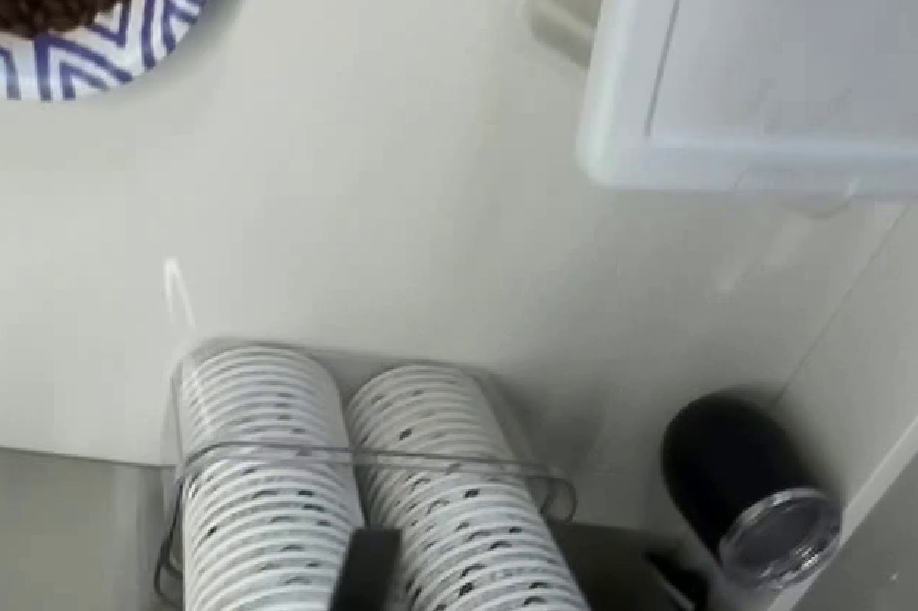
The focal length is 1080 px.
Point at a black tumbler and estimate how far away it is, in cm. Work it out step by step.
Position in the image: (753, 504)
Edge pixels: (686, 408), (808, 577)
Size in the image = sqrt((808 - 686)^2 + (577 - 408)^2) = 208 px
Real size: about 13.1 cm
Distance from the camera = focal length * real size / size in the image = 1080 * 13.1 / 208 = 68.0 cm
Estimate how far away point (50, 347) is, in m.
0.554
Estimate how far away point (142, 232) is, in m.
0.526
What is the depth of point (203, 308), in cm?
56.4
